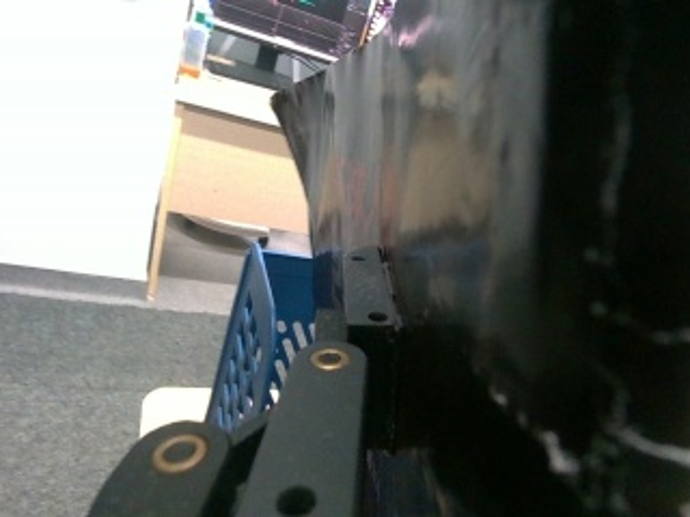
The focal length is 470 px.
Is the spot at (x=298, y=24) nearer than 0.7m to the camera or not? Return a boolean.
False
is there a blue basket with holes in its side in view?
yes, there is
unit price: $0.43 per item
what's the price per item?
$0.43 per item
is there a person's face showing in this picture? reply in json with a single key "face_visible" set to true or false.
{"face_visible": false}
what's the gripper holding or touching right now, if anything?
it seems to be up against a shiny black surface.
